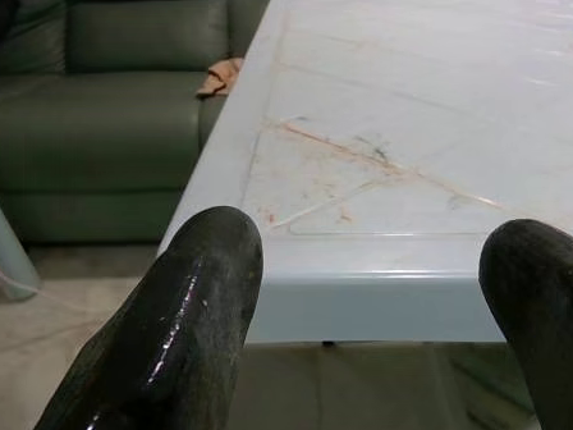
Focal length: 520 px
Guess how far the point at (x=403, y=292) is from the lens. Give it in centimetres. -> 24.2
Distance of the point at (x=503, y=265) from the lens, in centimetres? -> 9.2
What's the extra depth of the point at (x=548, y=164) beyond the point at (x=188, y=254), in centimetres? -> 24.5
